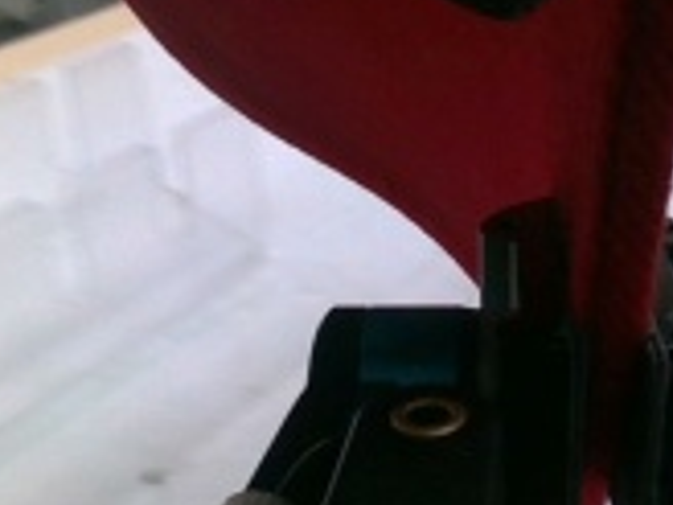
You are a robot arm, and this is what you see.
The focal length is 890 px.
Input: Camera-to-point (256, 256) range? Round it. Spell it out.
Output: Thirty-five centimetres
Input: Length of the straight line joining point (55, 215) and point (609, 104)? Round it. Spell it out.
Output: Twenty-three centimetres
Input: Quick one: depth of point (55, 215)? Round it. Spell it out.
Output: Twenty-eight centimetres
Input: I'd like the distance from the camera to point (609, 104). Round it. Spell it out.
Output: Seven centimetres
Input: Point (638, 231) closer than 17 centimetres to the lens? Yes or no?
Output: Yes
Input: I need to know which is nearer the camera, point (223, 301) or point (330, 355).
Output: Point (330, 355)
Input: Find the distance between point (2, 186) and the camera. Round it. Spell it out.
Output: Thirty-three centimetres
